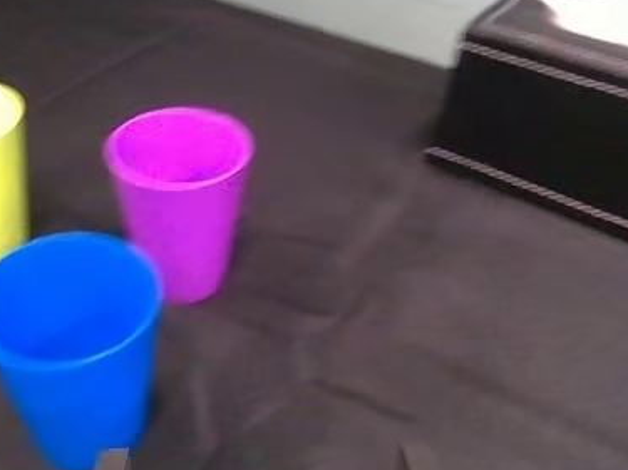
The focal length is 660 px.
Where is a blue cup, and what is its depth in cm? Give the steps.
Location: (61, 316)
Endpoints: (27, 244), (141, 429)
Span in the image = √((141 − 27)² + (429 − 244)²) = 217 px
Real span ≈ 8.6 cm
Depth = focal length × real span ÷ span in the image = 660 × 8.6 ÷ 217 = 26.2 cm
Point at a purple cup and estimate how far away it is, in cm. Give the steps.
Location: (176, 161)
Endpoints: (166, 109), (220, 283)
Span in the image = √((220 − 166)² + (283 − 109)²) = 182 px
Real span ≈ 9.0 cm
Depth = focal length × real span ÷ span in the image = 660 × 9.0 ÷ 182 = 32.6 cm
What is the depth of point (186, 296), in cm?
33.4
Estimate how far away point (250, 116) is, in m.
0.481
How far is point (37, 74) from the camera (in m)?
0.518
